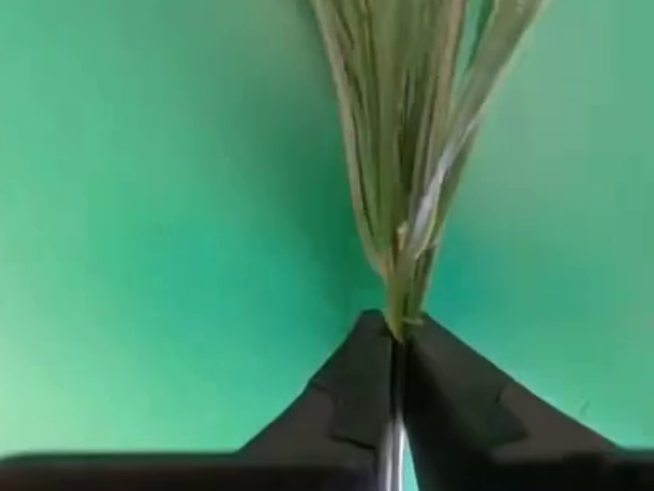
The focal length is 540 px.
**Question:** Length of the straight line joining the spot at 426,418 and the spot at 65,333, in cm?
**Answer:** About 7.7 cm.

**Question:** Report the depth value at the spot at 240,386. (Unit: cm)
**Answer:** Roughly 11.3 cm.

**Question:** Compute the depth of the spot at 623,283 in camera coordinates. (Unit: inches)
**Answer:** Around 4.1 in.

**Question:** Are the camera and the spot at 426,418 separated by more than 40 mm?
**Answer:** Yes

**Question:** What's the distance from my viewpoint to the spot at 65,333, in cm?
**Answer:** Close to 11.4 cm.

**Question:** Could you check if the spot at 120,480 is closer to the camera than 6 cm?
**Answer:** Yes

